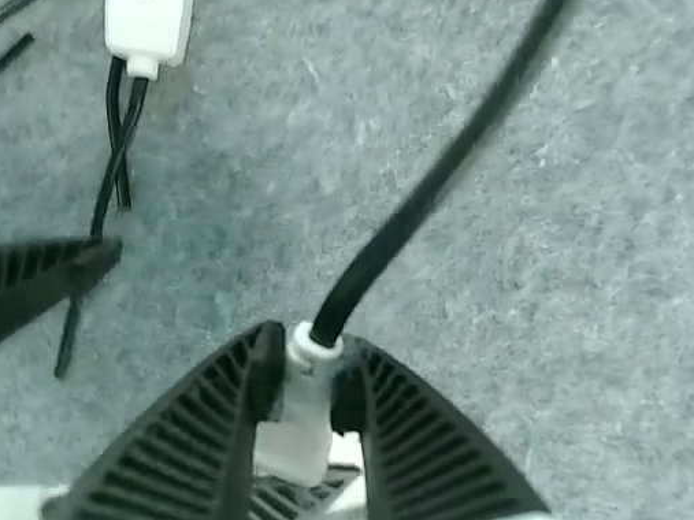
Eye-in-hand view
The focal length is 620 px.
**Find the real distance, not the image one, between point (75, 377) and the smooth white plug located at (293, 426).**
6.6 inches

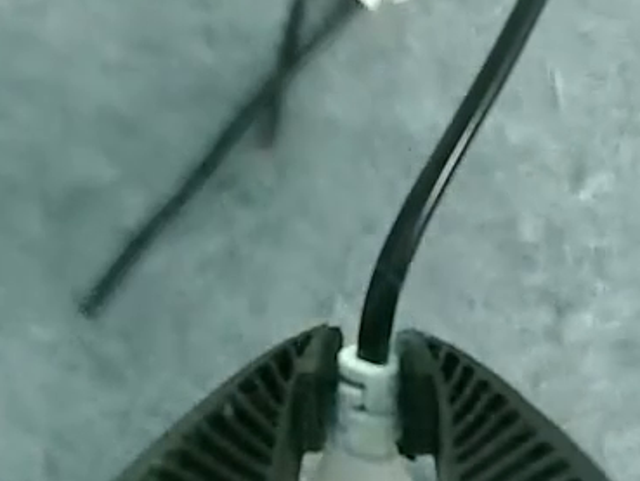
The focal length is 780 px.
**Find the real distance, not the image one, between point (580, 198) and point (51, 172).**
6.9 inches

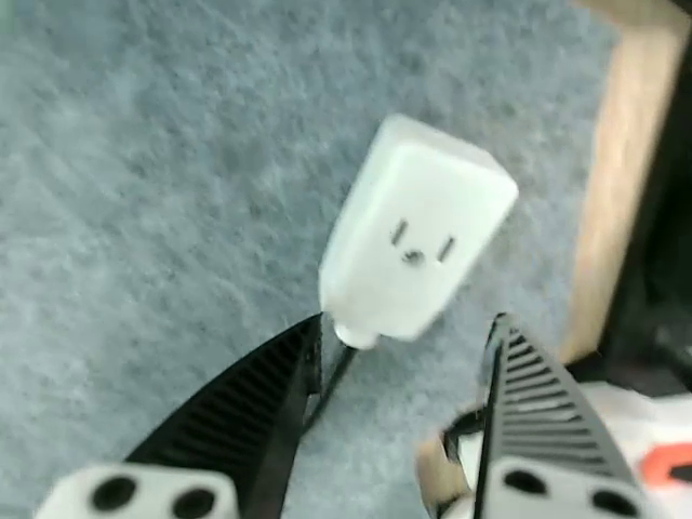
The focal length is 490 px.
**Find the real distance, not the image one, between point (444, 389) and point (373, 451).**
1.5 inches

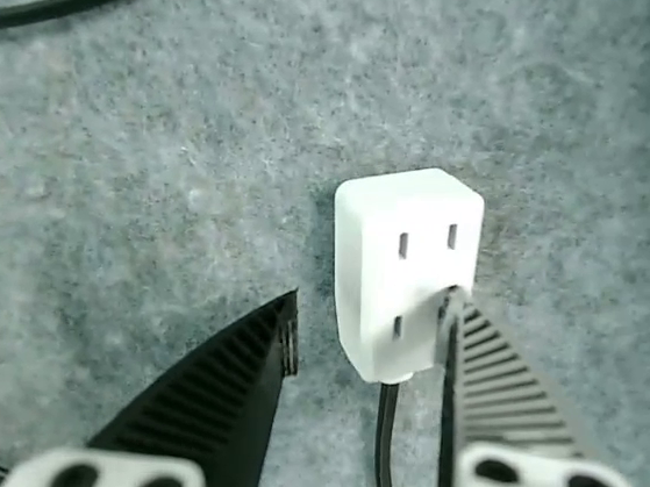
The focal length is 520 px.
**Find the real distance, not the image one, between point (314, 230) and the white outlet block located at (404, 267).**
1.2 inches

